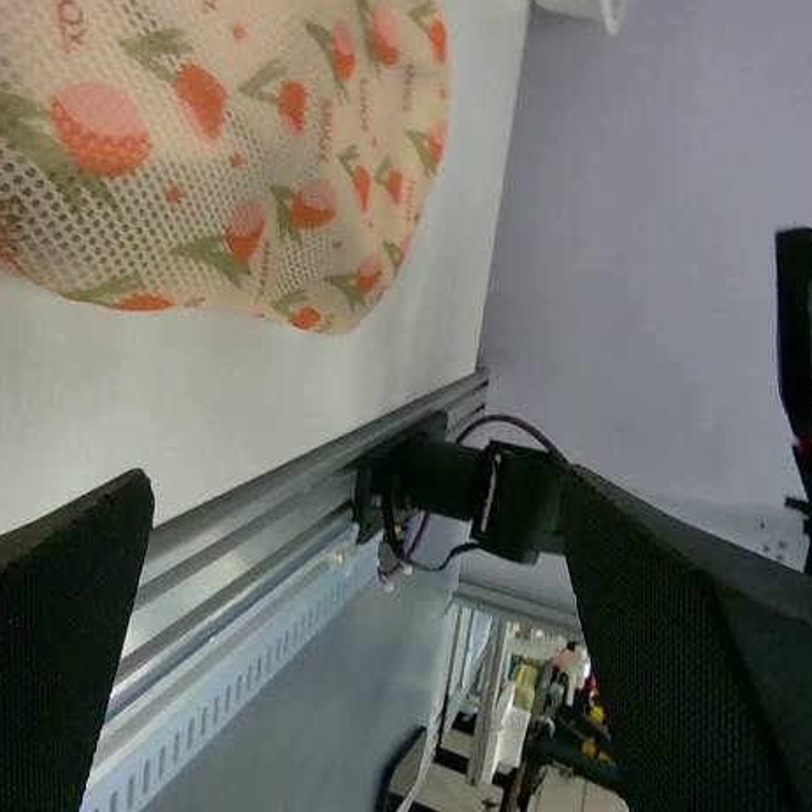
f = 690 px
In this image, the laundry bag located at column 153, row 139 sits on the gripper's left.
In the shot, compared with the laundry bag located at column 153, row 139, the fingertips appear lower.
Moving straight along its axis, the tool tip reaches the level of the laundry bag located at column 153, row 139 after 9 cm.
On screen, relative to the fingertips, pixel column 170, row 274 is higher.
